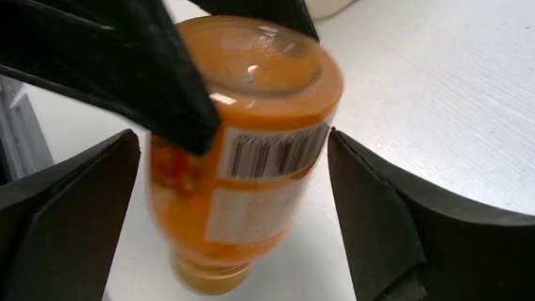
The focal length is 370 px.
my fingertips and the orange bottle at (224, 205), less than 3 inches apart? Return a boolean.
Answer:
true
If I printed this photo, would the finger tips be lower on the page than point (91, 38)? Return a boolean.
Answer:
true
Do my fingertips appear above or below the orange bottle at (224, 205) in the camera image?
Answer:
above
